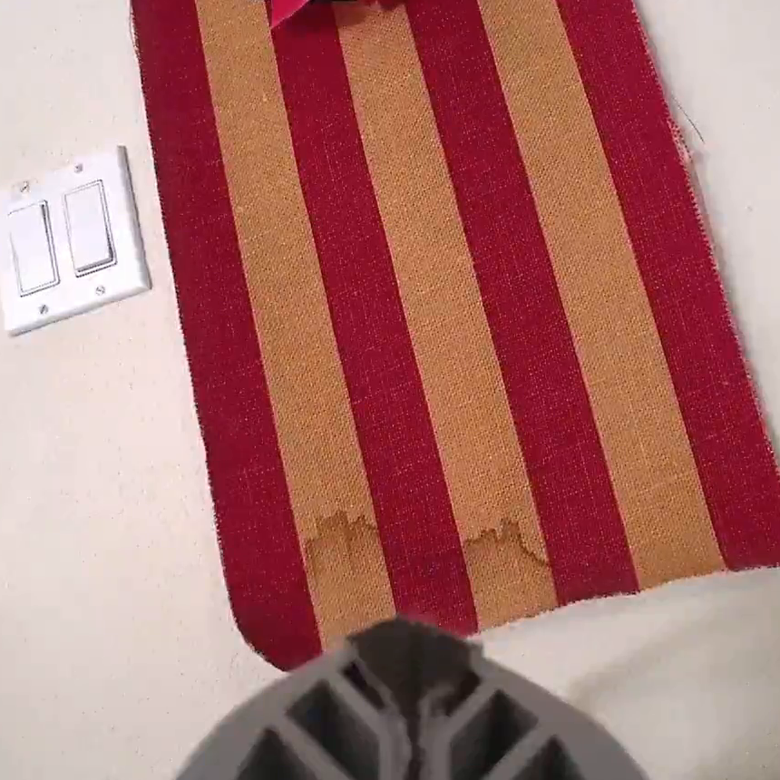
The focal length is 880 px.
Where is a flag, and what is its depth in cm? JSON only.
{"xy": [466, 364], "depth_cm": 55.6}
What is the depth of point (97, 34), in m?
0.644
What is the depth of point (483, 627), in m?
0.523
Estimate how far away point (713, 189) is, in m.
0.546
